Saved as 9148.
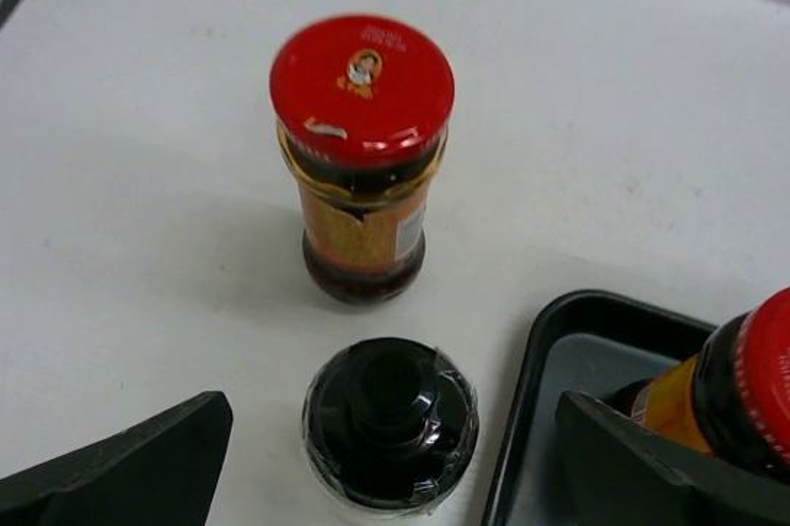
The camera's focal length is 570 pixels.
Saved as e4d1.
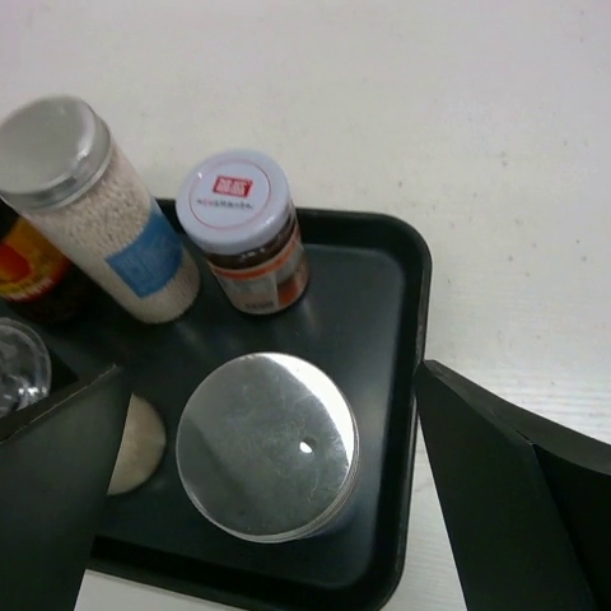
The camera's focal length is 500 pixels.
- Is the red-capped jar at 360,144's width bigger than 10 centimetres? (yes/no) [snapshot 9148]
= no
